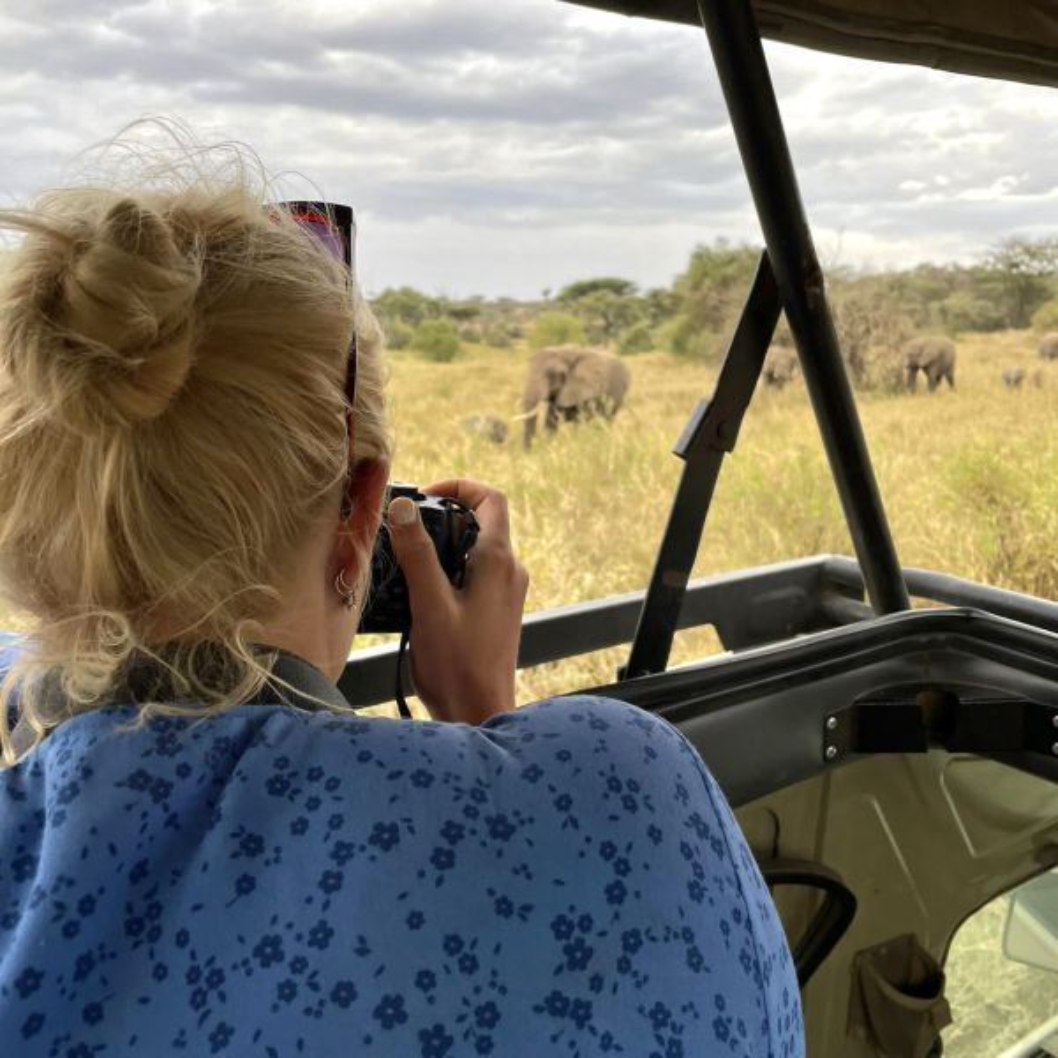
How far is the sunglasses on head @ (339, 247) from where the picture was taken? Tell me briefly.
That's 98.1 centimetres.
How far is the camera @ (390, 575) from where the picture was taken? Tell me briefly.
That's 107.0 centimetres.
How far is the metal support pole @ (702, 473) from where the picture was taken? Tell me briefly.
That's 155.5 centimetres.
